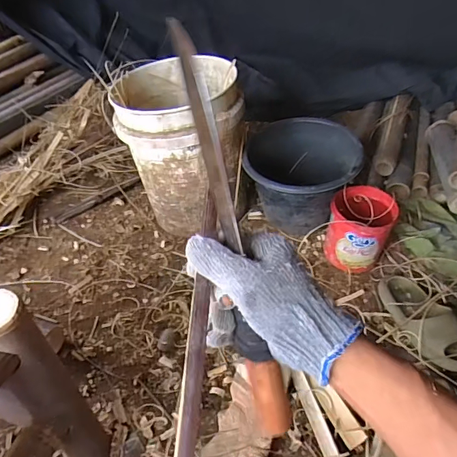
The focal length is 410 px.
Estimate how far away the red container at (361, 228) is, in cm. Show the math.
Opposite edges: (359, 185), (359, 273)
True span parallel to the image plane ≈ 20.5 cm
Span in pixels = 273 - 185 = 88 px
Depth = focal length * true span / span in pixels = 410 * 20.5 / 88 = 95.5 cm
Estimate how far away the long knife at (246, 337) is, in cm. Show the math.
Opposite edges: (167, 18), (278, 436)
True span parallel to the image plane ≈ 34.6 cm
Span in pixels = sqrt((278 - 167)^2 + (436 - 18)^2) = 432 px
Depth = focal length * true span / span in pixels = 410 * 34.6 / 432 = 32.8 cm
